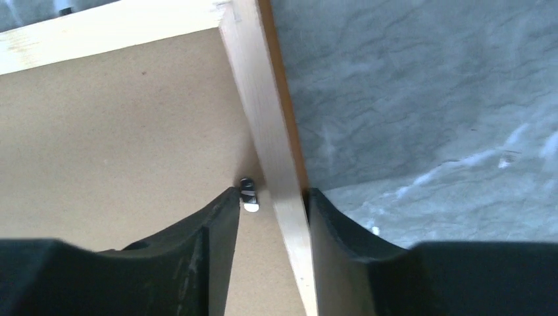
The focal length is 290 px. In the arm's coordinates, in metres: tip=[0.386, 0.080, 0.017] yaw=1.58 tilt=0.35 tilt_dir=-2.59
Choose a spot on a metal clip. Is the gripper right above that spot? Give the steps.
Metal clip: pixel (247, 195)
Going straight down, the gripper lands at: (273, 192)
Gap right in the picture ≈ -0.014 m
Gap up in the picture ≈ -0.005 m
Picture right, in the arm's axes = (cos(yaw), sin(yaw)) = (cos(1.58), sin(1.58)) = (-0.009, 1.000)
Picture up, in the arm's axes = (-sin(yaw), cos(yaw)) = (-1.000, -0.009)
Move = gap right · picture right + gap up · picture up = -0.014 · (-0.009, 1.000) + (-0.005) · (-1.000, -0.009) = (0.005, -0.014) m
New position = tip + move = (0.386, 0.080) + (0.005, -0.014) = (0.391, 0.066) m
Distance to move = √(0.005² + (-0.014)²) = 0.015 m
Lined up (within 0.02 m)? 0.015 < 0.02, so yes
